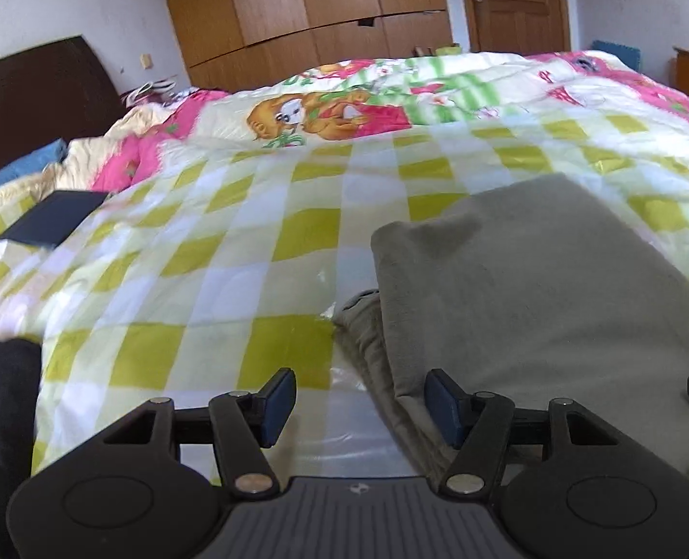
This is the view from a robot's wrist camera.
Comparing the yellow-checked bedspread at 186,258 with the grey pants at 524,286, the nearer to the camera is the grey pants.
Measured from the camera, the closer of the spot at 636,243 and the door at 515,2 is the spot at 636,243.
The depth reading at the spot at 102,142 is 0.74 metres.
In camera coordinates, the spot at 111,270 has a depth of 0.34 metres.
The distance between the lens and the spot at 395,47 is 1.84 metres.
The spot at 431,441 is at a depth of 0.13 metres.
